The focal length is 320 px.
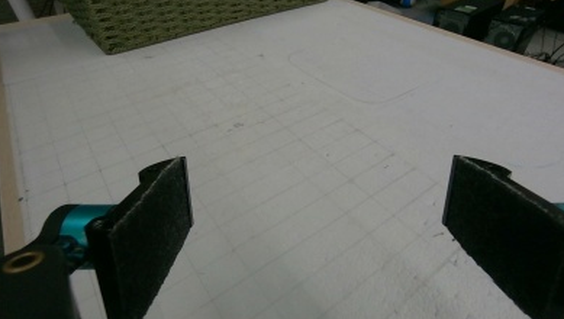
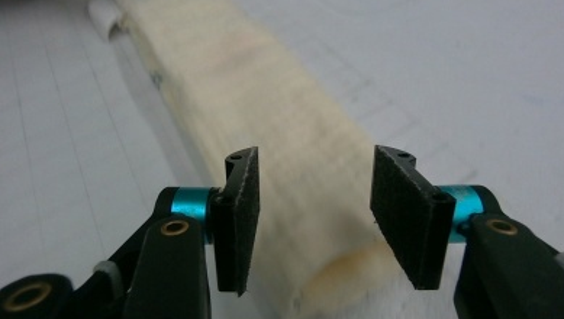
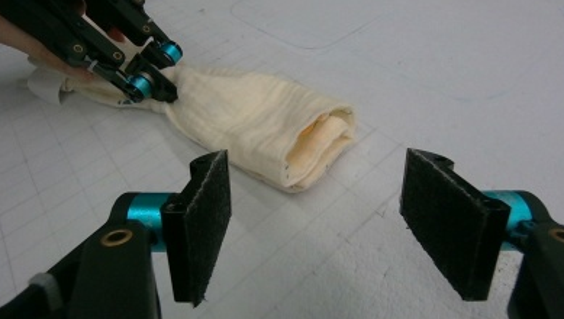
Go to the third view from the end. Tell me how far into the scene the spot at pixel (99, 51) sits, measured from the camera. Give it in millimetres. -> 395 millimetres
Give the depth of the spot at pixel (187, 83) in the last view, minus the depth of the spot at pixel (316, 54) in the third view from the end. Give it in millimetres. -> -155 millimetres
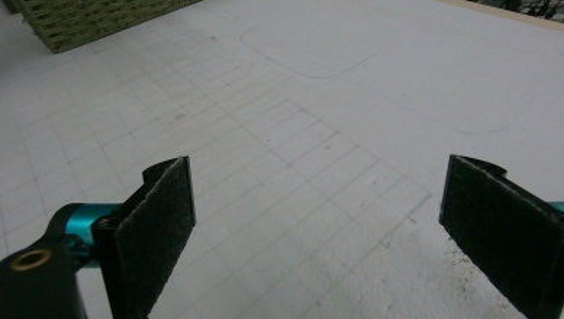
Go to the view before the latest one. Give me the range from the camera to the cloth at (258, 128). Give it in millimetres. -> 191 millimetres
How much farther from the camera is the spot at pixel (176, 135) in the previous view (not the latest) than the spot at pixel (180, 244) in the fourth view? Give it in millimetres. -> 133 millimetres
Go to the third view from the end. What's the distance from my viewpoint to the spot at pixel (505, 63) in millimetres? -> 191 millimetres
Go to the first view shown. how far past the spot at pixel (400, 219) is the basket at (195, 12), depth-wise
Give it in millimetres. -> 220 millimetres
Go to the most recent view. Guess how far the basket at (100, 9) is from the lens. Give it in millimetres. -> 373 millimetres
